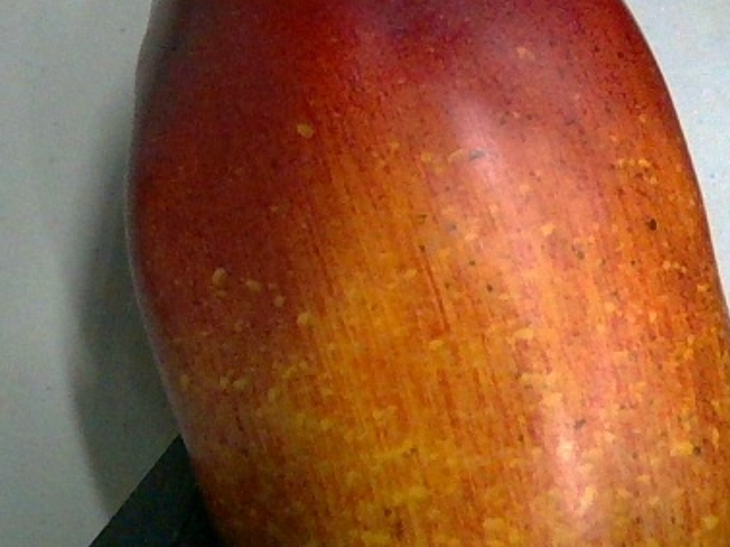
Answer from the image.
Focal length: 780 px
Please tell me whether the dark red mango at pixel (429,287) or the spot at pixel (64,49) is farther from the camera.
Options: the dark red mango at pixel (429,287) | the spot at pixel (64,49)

the spot at pixel (64,49)

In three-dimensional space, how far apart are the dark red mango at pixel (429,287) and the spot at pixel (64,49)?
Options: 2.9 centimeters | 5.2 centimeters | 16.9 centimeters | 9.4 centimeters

9.4 centimeters

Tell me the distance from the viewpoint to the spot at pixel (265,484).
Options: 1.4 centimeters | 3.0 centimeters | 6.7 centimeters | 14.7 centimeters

6.7 centimeters

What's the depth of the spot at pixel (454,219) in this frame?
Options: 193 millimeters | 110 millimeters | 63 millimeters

63 millimeters

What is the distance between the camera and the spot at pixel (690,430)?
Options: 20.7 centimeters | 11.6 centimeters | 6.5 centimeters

6.5 centimeters

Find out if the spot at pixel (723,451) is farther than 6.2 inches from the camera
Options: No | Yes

No

